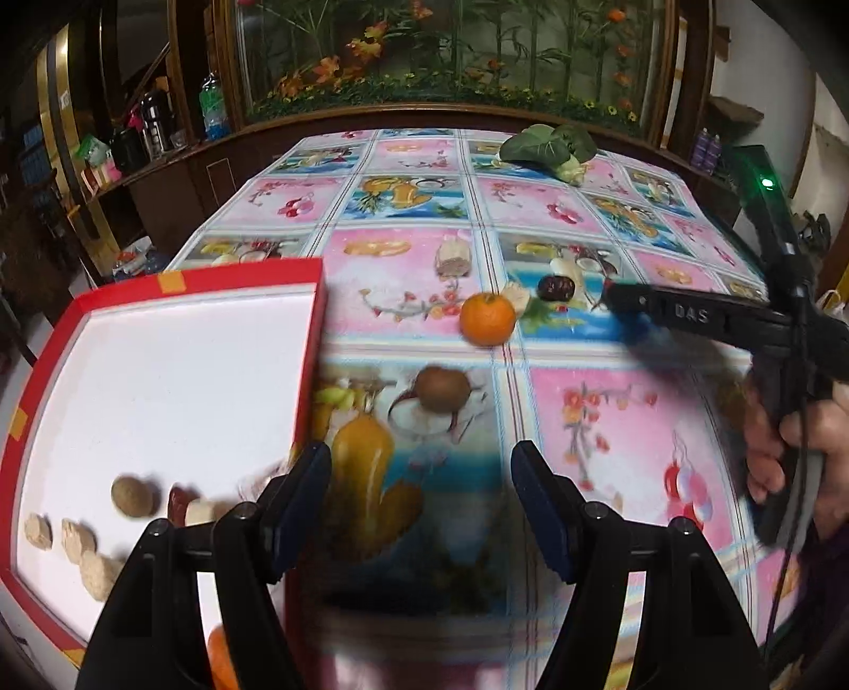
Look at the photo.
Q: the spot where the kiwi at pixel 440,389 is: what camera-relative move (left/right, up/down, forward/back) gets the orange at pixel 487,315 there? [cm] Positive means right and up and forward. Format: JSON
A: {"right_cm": -2.7, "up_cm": -3.7, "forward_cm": -2.5}
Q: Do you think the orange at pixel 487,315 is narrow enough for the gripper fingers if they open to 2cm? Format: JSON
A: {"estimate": false}
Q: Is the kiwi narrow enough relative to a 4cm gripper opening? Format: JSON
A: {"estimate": true}
